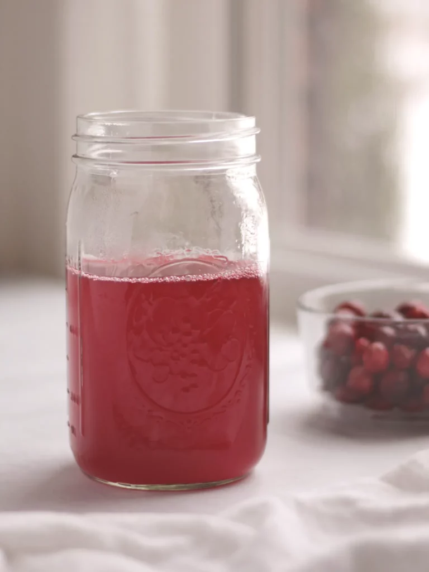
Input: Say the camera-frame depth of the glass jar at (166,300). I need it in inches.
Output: Somewhere near 24.7 in.
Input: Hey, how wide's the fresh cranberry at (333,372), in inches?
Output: My estimate is 0.6 in.
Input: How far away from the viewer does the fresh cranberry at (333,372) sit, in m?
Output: Estimated at 0.745 m.
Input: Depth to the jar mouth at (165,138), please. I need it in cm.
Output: The jar mouth at (165,138) sits about 63.2 cm away.
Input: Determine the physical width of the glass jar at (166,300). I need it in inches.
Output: It's about 3.6 in across.
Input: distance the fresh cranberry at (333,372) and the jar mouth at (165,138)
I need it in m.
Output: Looks like 0.181 m.
